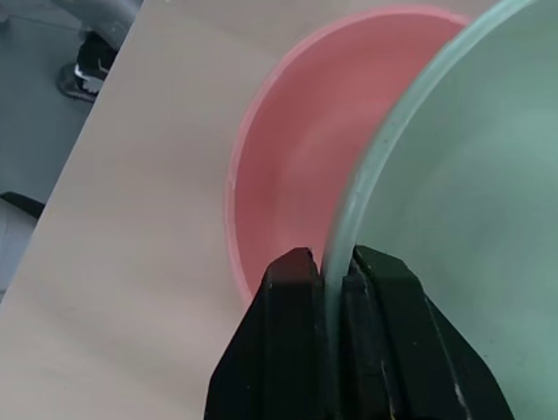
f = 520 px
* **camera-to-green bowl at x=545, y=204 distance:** 12.5 centimeters.
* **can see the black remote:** No.
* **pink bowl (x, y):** x=309, y=152
